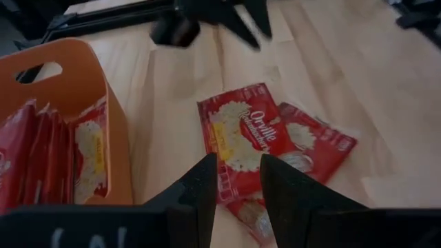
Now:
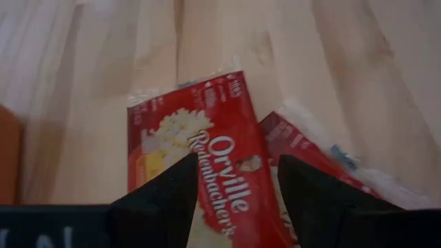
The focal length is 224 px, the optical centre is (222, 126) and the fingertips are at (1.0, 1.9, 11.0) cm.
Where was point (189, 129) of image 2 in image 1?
[237, 109]
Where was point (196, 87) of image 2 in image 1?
[238, 90]
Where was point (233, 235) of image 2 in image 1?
[269, 150]
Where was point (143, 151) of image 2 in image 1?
[211, 121]
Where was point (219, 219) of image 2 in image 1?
[261, 145]
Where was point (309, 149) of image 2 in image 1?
[303, 116]
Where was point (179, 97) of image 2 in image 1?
[229, 95]
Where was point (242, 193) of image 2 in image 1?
[271, 133]
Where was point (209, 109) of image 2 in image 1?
[248, 100]
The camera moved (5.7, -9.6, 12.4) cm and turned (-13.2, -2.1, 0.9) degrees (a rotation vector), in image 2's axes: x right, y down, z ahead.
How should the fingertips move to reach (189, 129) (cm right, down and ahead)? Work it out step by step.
Same point in image 1: (237, 109)
Lens distortion: small
Without the rotation = (237, 109) rotated by (13.2, 2.1, -0.9) degrees = (245, 55)
Parallax in y = 55 - 129 = -74 px
Pixels from centre = 55 - 126 = -71 px
Depth = (focal length * move down - pixels from centre * move ahead) / parallax = (224 * (-9.6) - (-71) * 12.4) / (-74) = (-2150.4 - (-880.4)) / (-74) = -1270 / (-74) = 17.2 cm
Right of the camera = (x - centre x) * depth / focal length = (189 - 222) * 17.2 / 224 = -2.5 cm
Down from the camera = (y - centre y) * depth / focal length = (129 - 126) * 17.2 / 224 = 0.2 cm
Offset = (right, down, depth) - fingertips = (-2.5, 0.2, 17.2) - (1.0, 1.9, 11.0) = (-3.5, -1.7, 6.2) cm
Would the fingertips close on that exact spot? no
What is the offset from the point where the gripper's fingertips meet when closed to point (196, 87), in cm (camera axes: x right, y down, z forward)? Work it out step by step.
Same point in image 1: (238, 90)
Lens distortion: small
Without the rotation = (238, 90) rotated by (13.2, 2.1, -0.9) degrees = (247, 33)
Parallax in y = 33 - 87 = -54 px
Pixels from centre = 33 - 126 = -93 px
Depth = (focal length * move down - pixels from centre * move ahead) / parallax = (224 * (-9.6) - (-93) * 12.4) / (-54) = (-2150.4 - (-1153.2)) / (-54) = -997.2 / (-54) = 18.5 cm
Right of the camera = (x - centre x) * depth / focal length = (196 - 222) * 18.5 / 224 = -2.1 cm
Down from the camera = (y - centre y) * depth / focal length = (87 - 126) * 18.5 / 224 = -3.2 cm
Offset = (right, down, depth) - fingertips = (-2.1, -3.2, 18.5) - (1.0, 1.9, 11.0) = (-3.1, -5.1, 7.5) cm
Would the fingertips close on that exact spot? no
